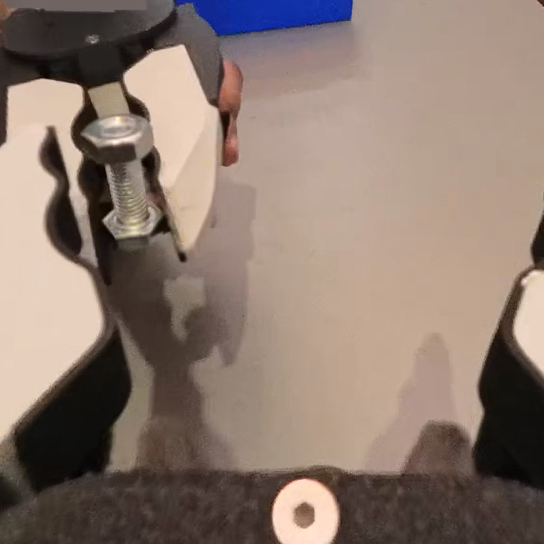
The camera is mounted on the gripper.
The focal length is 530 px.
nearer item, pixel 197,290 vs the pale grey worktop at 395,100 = pixel 197,290
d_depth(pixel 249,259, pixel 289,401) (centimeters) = 5.3
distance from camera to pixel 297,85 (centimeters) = 44.3
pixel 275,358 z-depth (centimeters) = 29.7
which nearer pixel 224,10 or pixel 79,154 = pixel 79,154
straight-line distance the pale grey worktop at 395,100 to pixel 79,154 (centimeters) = 31.1
